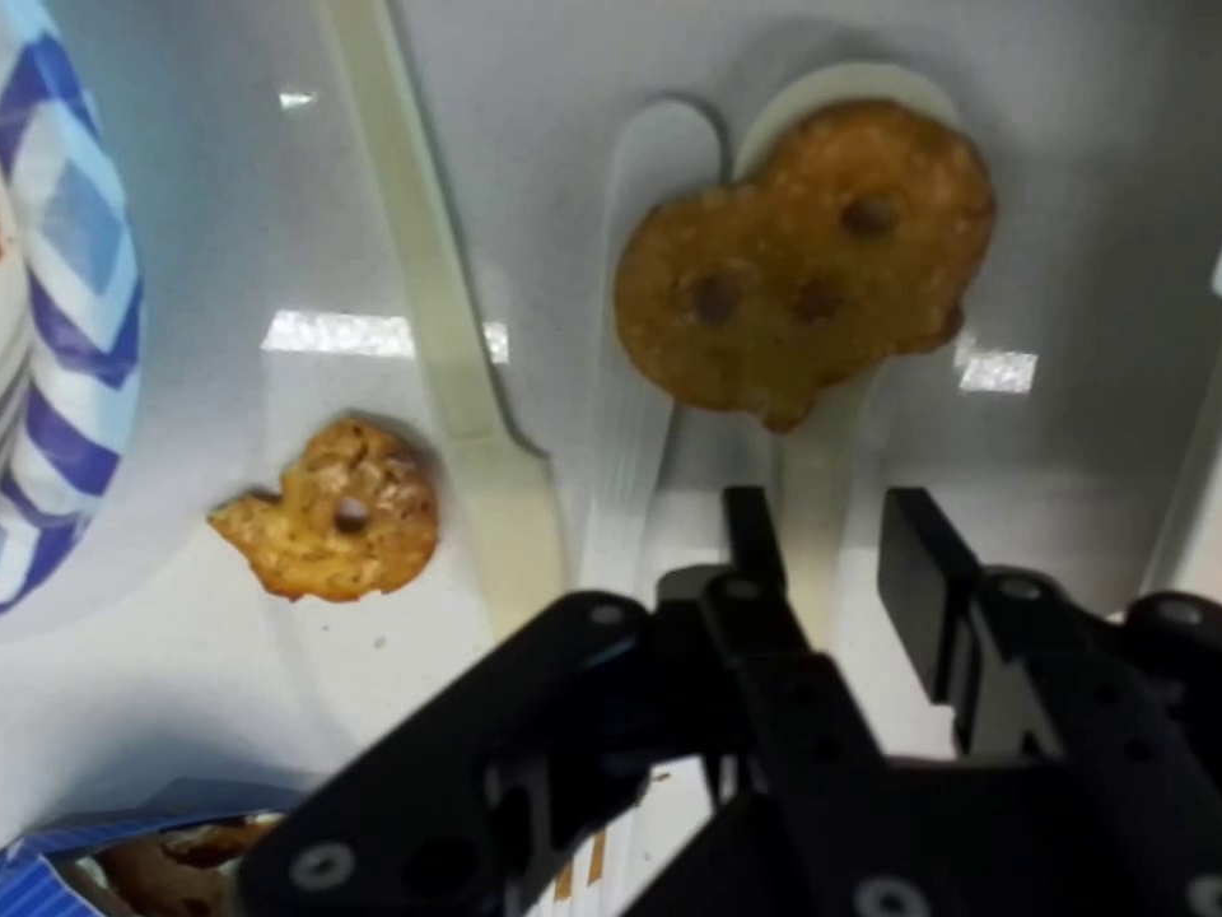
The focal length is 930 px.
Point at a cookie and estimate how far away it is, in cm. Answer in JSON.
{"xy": [336, 539], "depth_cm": 17.2}
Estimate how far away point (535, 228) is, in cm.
15.2
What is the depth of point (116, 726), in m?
0.195
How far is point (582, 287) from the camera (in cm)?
15.7
